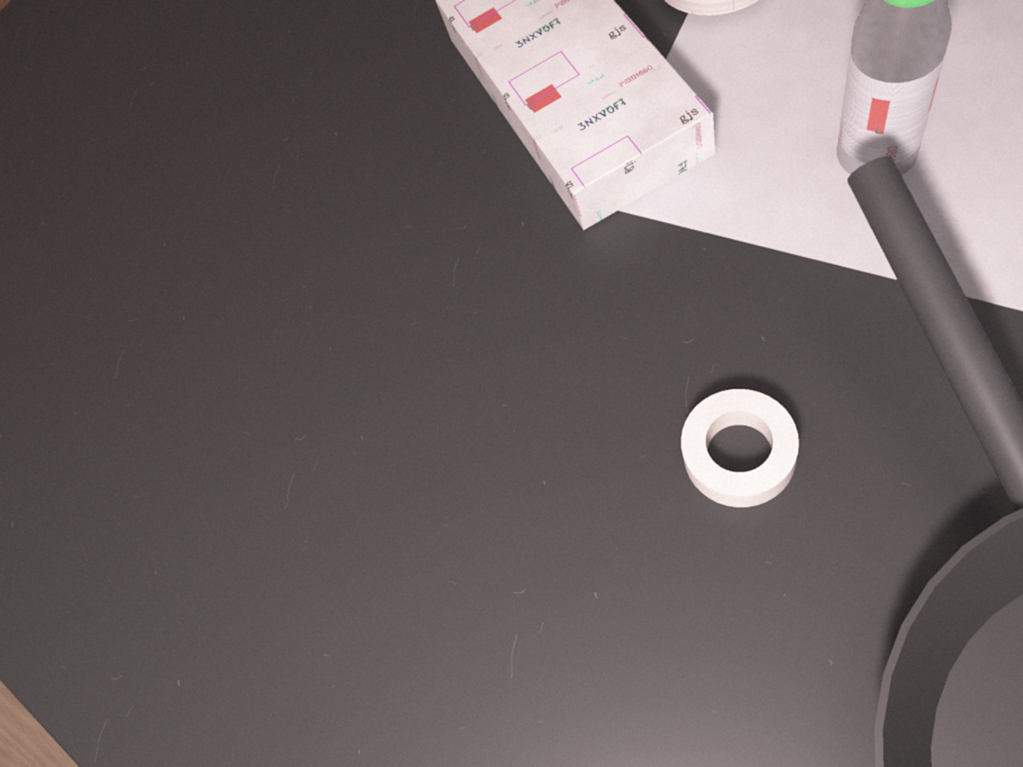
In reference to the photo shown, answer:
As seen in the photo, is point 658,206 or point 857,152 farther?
point 658,206

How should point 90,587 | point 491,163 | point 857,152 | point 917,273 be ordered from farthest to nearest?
1. point 491,163
2. point 90,587
3. point 857,152
4. point 917,273

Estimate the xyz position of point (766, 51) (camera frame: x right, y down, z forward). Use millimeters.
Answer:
(157, -204, 541)

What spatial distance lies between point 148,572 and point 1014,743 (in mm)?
437

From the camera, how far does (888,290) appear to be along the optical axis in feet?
1.511

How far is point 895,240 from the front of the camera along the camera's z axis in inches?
15.74

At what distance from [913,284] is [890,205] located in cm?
3.8

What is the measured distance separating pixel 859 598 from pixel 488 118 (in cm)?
36.5

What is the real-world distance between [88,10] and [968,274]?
69.1 centimetres

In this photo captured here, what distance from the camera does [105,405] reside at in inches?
21.84

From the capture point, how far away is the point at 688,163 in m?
0.515

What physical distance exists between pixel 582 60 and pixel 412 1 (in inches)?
7.08

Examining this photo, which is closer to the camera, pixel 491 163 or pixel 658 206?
pixel 658 206

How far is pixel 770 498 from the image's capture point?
1.409 ft

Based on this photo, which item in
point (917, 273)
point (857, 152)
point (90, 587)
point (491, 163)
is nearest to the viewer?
point (917, 273)

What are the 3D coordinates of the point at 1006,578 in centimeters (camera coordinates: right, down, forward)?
(21.1, 8.3, 37.6)

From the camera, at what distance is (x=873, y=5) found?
1.314ft

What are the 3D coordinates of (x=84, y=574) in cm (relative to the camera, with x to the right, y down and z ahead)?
(-24.6, 11.1, 50.8)

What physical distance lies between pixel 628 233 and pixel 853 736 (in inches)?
11.25

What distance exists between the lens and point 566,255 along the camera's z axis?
51.7cm

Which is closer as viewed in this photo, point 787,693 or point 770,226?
point 787,693

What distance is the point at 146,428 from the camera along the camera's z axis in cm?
54.0

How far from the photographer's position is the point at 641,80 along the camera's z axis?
50.8 centimetres
